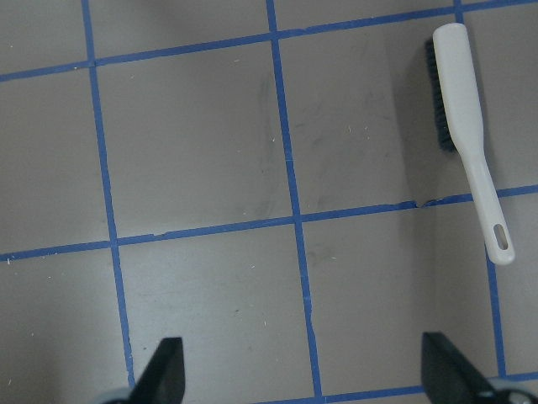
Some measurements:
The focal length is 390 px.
Range to the handle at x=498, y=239? (Unit: centimetres) Roughly is fine. Digits only. -> 41
For alignment with the handle, what lateral step should the arm take? (Unit: centimetres) Roughly is fine. -> right by 23
